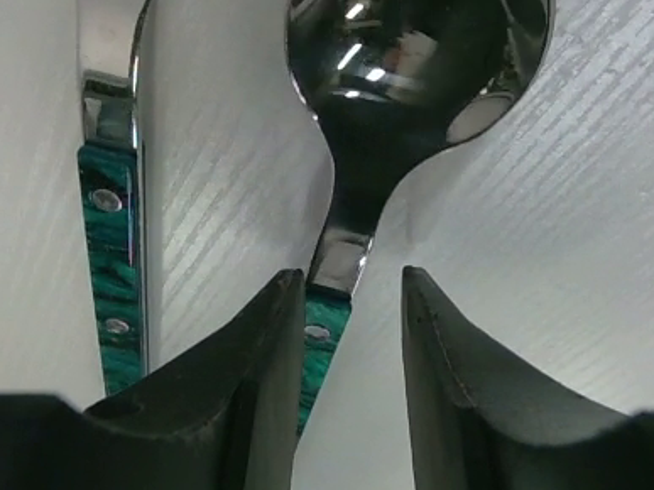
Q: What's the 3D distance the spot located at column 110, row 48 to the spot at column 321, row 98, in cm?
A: 4.1
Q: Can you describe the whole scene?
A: A shiny metal spoon with a patterned green handle lies on a pale, streaky surface, with its bowl toward the top of the photo. To its left is another piece of cutlery with a similar handle, only partly in view. Two dark gripper fingers reach in from the bottom.
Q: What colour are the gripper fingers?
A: Dark grey or black.
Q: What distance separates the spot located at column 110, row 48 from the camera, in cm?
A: 12.1
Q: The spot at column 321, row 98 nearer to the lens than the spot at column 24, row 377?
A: yes
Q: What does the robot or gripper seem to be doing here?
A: It seems to be lining up to pick up a spoon by its handle.
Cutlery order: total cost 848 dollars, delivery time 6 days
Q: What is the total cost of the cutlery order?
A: The total cost of the cutlery order is 848 dollars.
